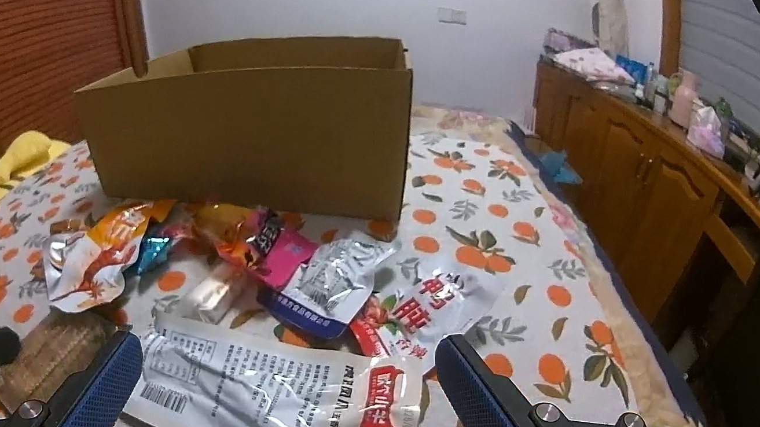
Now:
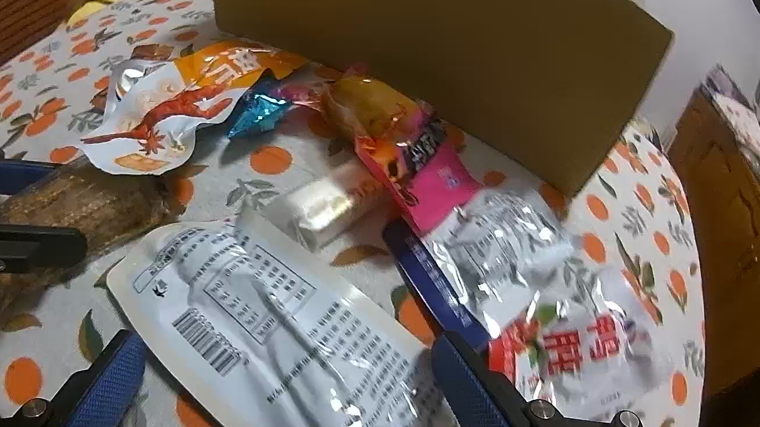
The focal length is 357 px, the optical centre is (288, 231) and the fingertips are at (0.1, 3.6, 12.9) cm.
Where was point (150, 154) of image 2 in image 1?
[97, 297]
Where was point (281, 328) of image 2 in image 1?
[202, 371]
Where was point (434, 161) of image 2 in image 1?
[279, 242]
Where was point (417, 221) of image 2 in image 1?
[273, 282]
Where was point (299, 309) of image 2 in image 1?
[211, 358]
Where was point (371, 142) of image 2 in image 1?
[228, 245]
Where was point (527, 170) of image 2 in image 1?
[355, 219]
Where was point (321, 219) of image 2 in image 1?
[212, 302]
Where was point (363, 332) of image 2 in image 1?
[255, 355]
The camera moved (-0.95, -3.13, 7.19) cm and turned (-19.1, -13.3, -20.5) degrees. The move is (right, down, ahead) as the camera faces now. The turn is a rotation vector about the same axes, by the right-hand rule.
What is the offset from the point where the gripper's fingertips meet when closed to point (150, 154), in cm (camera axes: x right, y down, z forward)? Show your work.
In image 1: (97, 297)
Lens distortion: too large to triangulate
Depth by eye ≈ 14.3 cm
Right of the camera ≈ -5.9 cm
Down from the camera ≈ -3.3 cm
From the fingertips = (right, down, depth) − fingertips = (-5.9, -3.3, 14.3) − (0.1, 3.6, 12.9) = (-6.0, -6.9, 1.4) cm
Between the fingers? no
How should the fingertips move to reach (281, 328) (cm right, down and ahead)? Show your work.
In image 1: (202, 371)
Lens distortion: small
With the camera's turn undone = (202, 371) rotated by (19.1, 13.3, 20.5) degrees = (269, 224)
Disparity in y = 224 − 328 = -104 px
Pixels from centre = 224 − 231 = -7 px
Depth = (focal length × move down − pixels from centre × move ahead) ÷ disparity = (357 × (-3.13) − (-7) × 7.19) ÷ (-104) = (-1117.41 − (-50.33)) ÷ (-104) = -1067.08 ÷ (-104) = 10.3 cm
Right of the camera = (x − centre x) × depth ÷ focal length = (281 − 288) × 10.3 ÷ 357 = -0.2 cm
Down from the camera = (y − centre y) × depth ÷ focal length = (328 − 231) × 10.3 ÷ 357 = 2.8 cm
From the fingertips = (right, down, depth) − fingertips = (-0.2, 2.8, 10.3) − (0.1, 3.6, 12.9) = (-0.3, -0.8, -2.6) cm
Between the fingers? maybe
